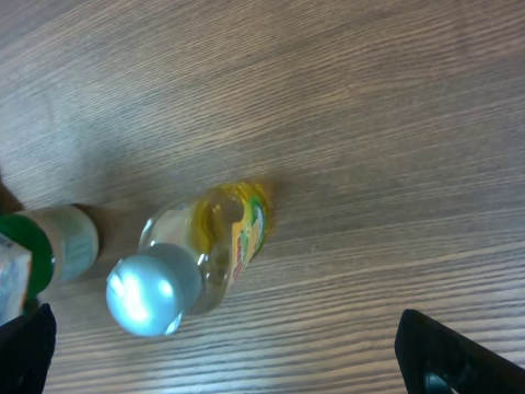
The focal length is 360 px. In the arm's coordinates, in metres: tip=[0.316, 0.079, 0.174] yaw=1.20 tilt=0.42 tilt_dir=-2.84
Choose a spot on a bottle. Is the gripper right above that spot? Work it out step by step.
Bottle: pixel (202, 236)
Spot straight below the gripper: (289, 217)
Gap right in the image ≈ -0.027 m
Gap up in the image ≈ 0.009 m, ignoring height (the point only appears below the landing spot because of the viewpoint)
Image right, in the arm's axes = (cos(yaw), sin(yaw)) = (cos(1.20), sin(1.20)) = (0.362, 0.932)
Image up, in the arm's axes = (-sin(yaw), cos(yaw)) = (-0.932, 0.362)
Move = gap right × image right + gap up × image up = -0.027 × (0.362, 0.932) + 0.009 × (-0.932, 0.362) = (-0.018, -0.022) m
New position = tip + move = (0.316, 0.079) + (-0.018, -0.022) = (0.298, 0.057) m
Length of the move = √((-0.018)² + (-0.022)²) = 0.028 m
Lined up (within 0.02 m)? 0.028 ≥ 0.02, so no
